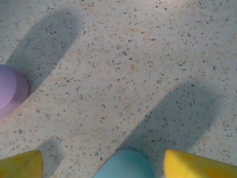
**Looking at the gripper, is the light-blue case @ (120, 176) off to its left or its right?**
right

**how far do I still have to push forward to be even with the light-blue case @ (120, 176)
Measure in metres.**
roughly 0.013 metres

